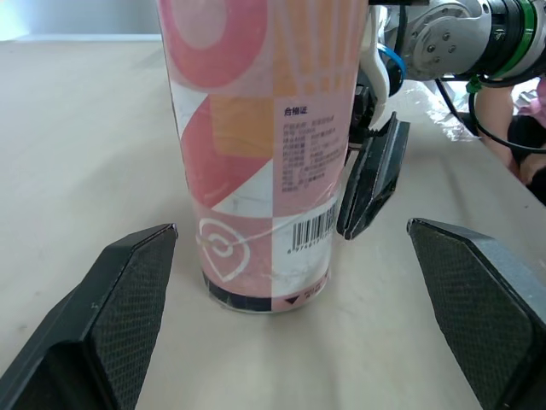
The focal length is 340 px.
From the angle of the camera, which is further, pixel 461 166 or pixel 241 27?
pixel 461 166

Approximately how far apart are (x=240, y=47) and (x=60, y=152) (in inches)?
9.10

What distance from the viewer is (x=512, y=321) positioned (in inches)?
2.39

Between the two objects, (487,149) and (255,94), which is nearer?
(255,94)

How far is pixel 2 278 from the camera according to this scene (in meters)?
0.15

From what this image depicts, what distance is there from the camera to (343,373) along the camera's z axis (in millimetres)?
119

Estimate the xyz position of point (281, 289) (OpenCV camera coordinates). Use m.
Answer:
(0.003, 0.034, 0.134)

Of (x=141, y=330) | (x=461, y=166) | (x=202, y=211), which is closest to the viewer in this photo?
(x=141, y=330)

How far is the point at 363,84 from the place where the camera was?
0.19 meters

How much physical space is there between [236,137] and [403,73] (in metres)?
0.17

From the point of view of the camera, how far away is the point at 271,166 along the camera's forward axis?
0.10 meters

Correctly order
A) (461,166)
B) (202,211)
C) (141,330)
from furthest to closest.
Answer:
1. (461,166)
2. (202,211)
3. (141,330)

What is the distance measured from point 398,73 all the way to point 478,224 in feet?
0.35

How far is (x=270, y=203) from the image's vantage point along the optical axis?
111 mm

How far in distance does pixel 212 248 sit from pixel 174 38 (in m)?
0.07

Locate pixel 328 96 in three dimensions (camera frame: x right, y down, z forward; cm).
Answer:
(1.6, -3.1, 9.7)

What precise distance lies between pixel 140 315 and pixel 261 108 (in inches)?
2.38

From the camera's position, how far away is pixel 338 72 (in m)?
0.10

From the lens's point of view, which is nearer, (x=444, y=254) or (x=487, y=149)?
(x=444, y=254)

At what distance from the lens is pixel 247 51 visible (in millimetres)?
85

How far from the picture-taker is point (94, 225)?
185mm

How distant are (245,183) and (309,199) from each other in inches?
0.92

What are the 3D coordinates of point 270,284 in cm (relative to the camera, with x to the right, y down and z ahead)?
(-0.1, 3.1, 13.1)
